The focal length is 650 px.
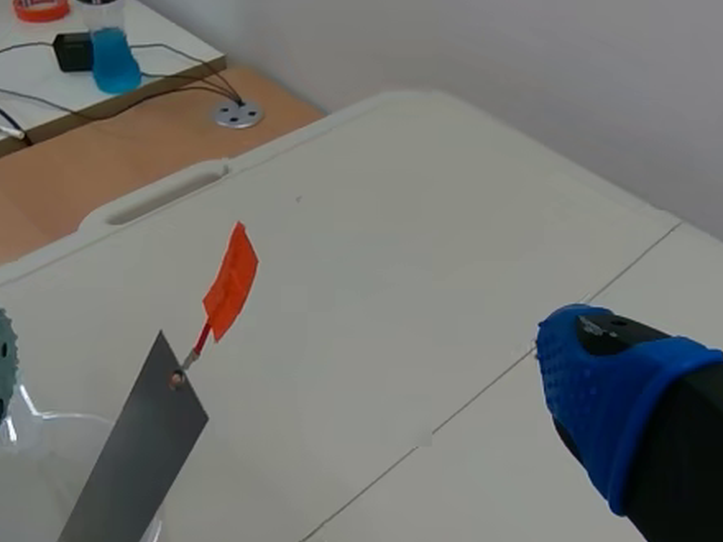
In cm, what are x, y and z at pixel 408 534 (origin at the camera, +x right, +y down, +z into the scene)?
(2.3, 12.8, 30.6)

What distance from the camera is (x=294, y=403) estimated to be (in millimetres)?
357

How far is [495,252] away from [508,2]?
1.068 feet

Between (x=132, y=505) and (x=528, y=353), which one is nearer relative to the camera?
(x=132, y=505)

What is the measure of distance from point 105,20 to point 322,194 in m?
0.608

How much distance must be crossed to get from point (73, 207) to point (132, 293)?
0.442 metres

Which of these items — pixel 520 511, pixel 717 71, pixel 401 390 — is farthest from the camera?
pixel 717 71

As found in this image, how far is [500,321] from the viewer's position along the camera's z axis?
40.7 centimetres

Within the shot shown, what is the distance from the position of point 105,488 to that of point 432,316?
0.227m

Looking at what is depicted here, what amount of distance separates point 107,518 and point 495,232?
1.058 feet

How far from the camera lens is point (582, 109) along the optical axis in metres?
0.646

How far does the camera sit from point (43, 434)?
0.330 metres

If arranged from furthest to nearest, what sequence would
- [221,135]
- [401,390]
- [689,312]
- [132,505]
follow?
[221,135]
[689,312]
[401,390]
[132,505]

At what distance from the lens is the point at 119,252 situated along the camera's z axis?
1.400 ft

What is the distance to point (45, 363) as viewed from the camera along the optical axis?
36.2 centimetres

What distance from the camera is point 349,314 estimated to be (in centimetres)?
40.4

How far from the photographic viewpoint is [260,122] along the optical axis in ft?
3.055

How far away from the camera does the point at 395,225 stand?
1.526 feet

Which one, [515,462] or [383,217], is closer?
[515,462]

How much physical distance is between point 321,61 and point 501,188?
1.610 ft

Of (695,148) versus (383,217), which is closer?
(383,217)

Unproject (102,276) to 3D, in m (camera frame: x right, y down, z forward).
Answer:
(-0.168, 0.004, 0.411)

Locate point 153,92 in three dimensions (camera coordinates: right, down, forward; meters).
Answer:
(-0.313, -0.268, 0.972)
